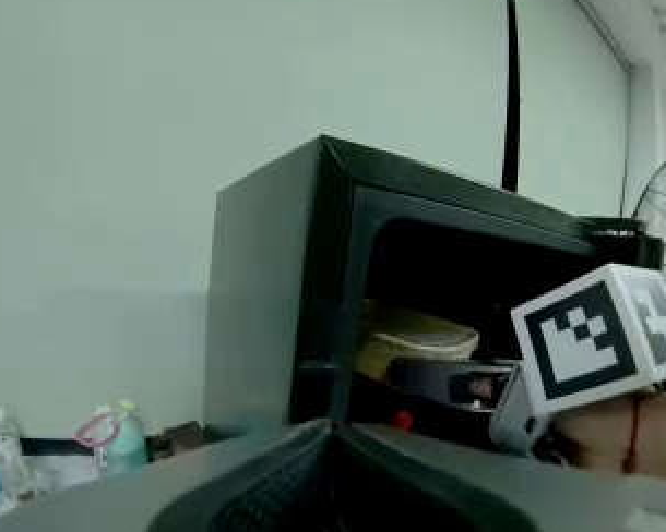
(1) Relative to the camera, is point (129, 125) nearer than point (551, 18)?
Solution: Yes
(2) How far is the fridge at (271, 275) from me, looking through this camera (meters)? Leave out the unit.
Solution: 0.188
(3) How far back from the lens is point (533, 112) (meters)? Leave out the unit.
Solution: 1.177
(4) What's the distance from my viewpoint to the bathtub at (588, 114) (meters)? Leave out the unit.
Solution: Not in this picture
